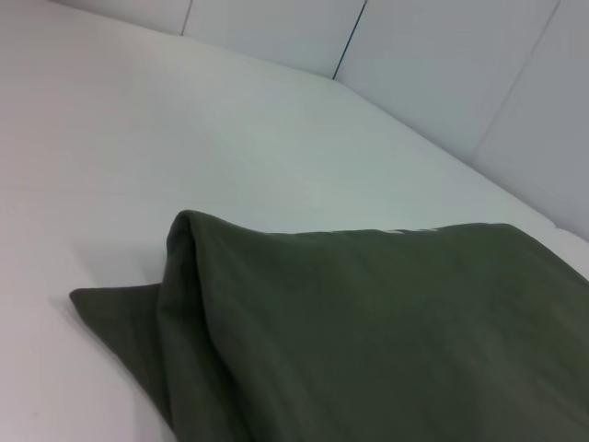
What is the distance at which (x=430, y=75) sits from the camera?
3.578ft

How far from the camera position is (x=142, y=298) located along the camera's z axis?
309 mm

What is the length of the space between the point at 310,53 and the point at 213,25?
248mm

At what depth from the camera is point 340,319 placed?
1.158ft

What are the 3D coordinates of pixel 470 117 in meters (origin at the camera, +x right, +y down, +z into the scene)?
(0.332, -0.195, 1.026)

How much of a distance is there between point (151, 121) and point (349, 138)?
357 mm

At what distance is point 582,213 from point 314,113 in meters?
0.444

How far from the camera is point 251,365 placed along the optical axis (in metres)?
0.269

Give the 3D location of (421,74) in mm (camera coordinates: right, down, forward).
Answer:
(263, -295, 1105)

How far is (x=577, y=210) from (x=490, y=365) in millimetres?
597

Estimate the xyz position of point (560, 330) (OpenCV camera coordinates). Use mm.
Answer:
(221, 86, 459)

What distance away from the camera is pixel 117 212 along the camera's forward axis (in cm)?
38.4

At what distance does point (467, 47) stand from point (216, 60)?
0.457 metres

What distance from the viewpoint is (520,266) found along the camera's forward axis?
0.550m

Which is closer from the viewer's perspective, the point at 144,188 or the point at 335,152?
the point at 144,188

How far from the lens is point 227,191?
1.601 feet

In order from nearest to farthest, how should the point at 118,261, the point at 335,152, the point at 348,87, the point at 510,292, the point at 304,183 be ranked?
the point at 118,261 < the point at 510,292 < the point at 304,183 < the point at 335,152 < the point at 348,87

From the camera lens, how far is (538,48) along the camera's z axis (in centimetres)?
93.2

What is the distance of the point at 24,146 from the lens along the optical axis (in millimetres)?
417

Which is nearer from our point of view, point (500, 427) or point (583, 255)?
point (500, 427)

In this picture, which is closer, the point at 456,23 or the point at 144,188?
the point at 144,188

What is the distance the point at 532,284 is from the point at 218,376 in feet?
1.192

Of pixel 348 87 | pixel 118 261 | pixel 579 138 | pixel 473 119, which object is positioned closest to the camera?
pixel 118 261
